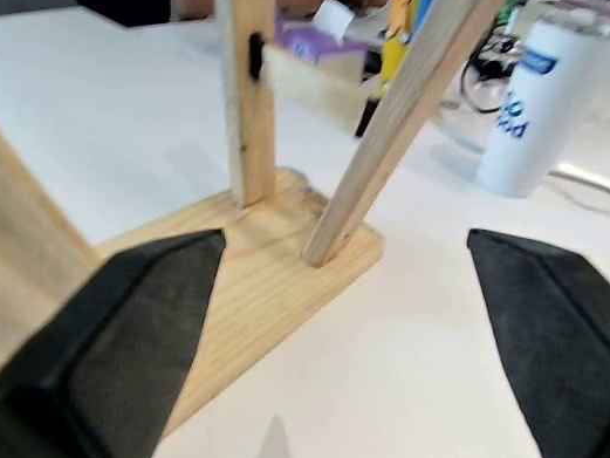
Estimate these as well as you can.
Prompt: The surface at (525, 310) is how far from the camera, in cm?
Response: 6.9 centimetres

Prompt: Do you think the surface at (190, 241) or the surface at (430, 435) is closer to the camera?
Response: The surface at (190, 241)

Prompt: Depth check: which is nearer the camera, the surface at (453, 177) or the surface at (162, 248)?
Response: The surface at (162, 248)

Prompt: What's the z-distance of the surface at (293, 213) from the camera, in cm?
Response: 30.9 centimetres

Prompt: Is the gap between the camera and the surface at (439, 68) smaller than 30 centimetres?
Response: Yes

